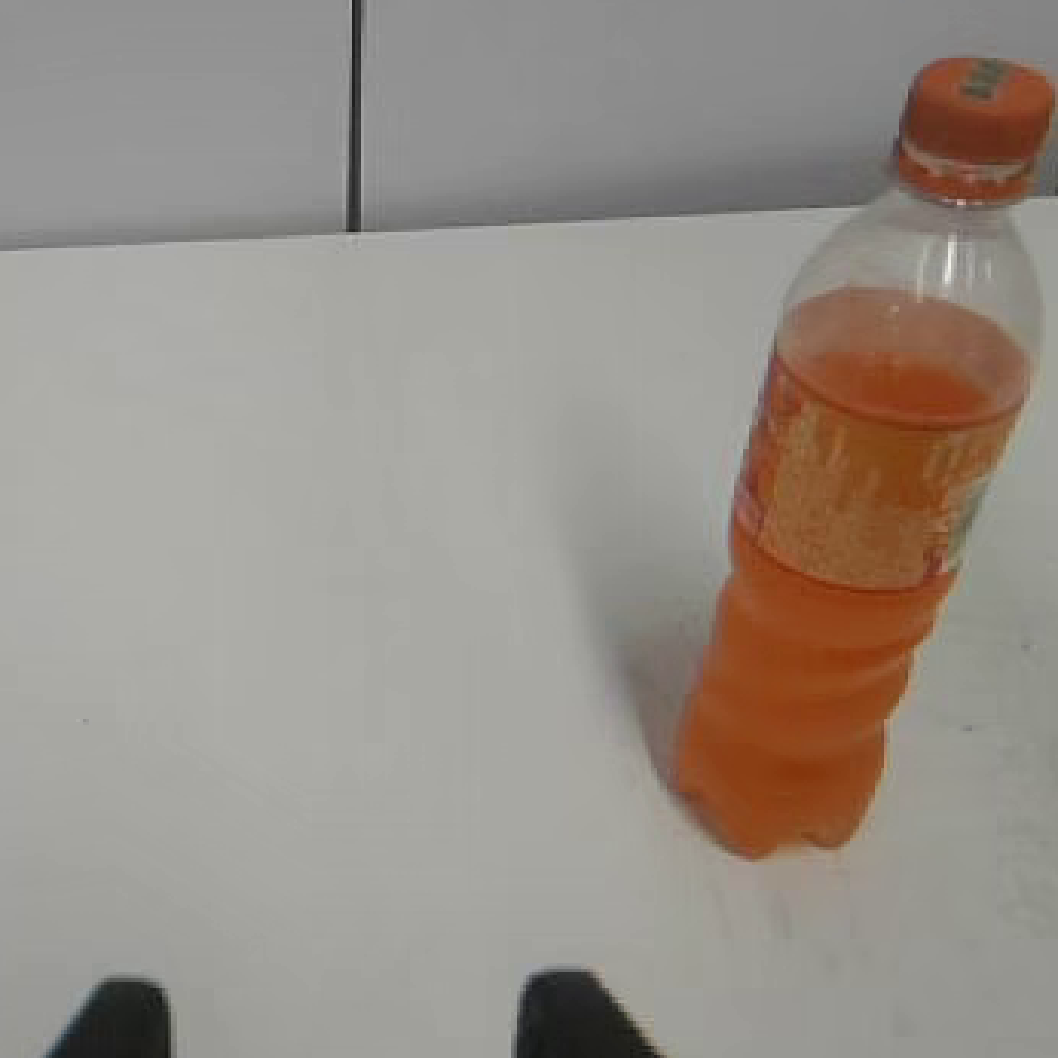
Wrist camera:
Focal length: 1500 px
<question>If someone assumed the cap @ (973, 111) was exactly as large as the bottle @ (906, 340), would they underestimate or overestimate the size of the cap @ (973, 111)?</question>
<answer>overestimate</answer>
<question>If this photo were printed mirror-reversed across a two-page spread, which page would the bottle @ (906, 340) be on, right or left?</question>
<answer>left</answer>
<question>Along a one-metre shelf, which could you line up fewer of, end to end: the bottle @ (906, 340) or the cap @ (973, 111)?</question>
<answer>the bottle</answer>
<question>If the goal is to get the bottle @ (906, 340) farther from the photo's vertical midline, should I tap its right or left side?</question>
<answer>left</answer>
